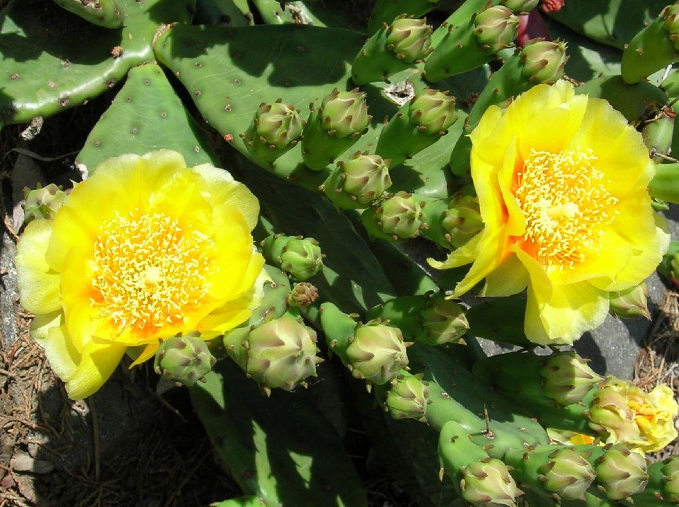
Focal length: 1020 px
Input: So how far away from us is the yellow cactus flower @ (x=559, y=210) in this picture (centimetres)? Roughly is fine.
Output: It's about 35 cm away.
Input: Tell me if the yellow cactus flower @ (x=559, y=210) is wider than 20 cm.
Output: No
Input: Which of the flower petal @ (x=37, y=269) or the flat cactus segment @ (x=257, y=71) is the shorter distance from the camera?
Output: The flower petal sits closer.
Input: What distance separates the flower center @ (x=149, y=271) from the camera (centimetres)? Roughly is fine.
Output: Maybe 34 cm.
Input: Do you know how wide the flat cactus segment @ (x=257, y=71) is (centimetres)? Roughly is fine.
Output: Something like 8 cm.
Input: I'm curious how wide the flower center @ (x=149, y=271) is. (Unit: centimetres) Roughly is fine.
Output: Roughly 4 cm.
